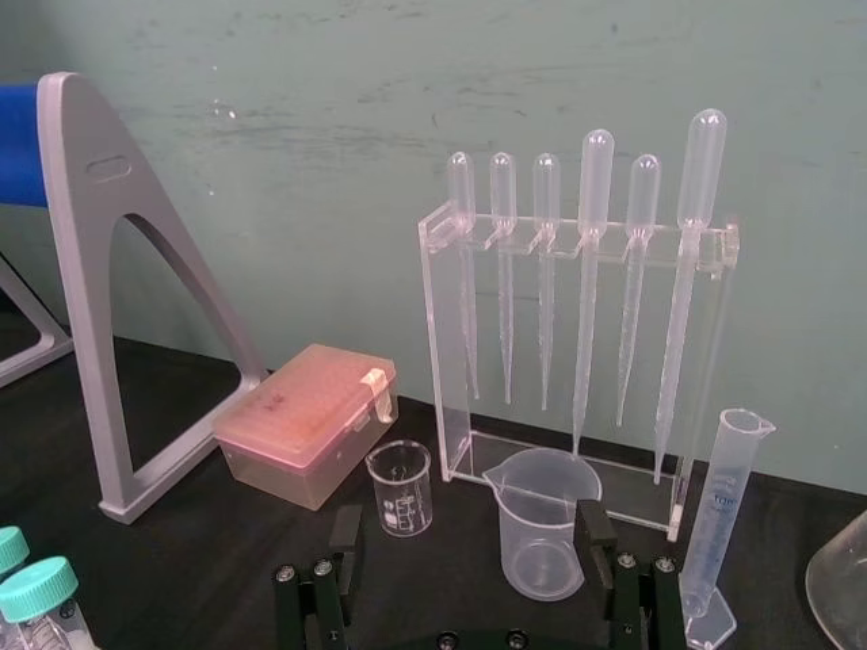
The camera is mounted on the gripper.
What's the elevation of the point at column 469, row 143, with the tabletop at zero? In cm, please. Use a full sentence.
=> Relative to the tabletop, the height of the point at column 469, row 143 is 15.9cm.
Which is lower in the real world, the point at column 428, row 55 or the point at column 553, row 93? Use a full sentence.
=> The one that's lower is the point at column 553, row 93.
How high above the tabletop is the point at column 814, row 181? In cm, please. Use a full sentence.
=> Measured up from the tabletop, the point at column 814, row 181 is at 13.3cm.
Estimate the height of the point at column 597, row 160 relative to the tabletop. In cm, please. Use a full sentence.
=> Measured up from the tabletop, the point at column 597, row 160 is at 22.1cm.
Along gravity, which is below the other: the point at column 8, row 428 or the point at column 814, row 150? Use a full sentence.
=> Of the point at column 8, row 428 and the point at column 814, row 150, the point at column 8, row 428 is lower.
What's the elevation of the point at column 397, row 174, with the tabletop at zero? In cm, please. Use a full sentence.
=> The point at column 397, row 174 is 12.2cm above the tabletop.
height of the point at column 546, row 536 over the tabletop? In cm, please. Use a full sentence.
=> The point at column 546, row 536 is 6.0cm above the tabletop.
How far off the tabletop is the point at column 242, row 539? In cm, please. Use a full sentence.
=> The point at column 242, row 539 is 0.0cm above the tabletop.
